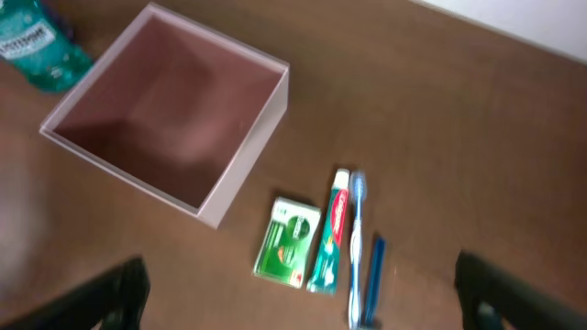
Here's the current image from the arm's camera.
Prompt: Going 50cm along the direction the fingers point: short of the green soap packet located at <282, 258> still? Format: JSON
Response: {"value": false}

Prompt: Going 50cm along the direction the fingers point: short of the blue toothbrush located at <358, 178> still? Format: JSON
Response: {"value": false}

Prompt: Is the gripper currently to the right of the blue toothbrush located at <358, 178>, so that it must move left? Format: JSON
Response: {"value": false}

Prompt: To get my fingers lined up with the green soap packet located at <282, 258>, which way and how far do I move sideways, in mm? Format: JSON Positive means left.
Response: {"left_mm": 11}

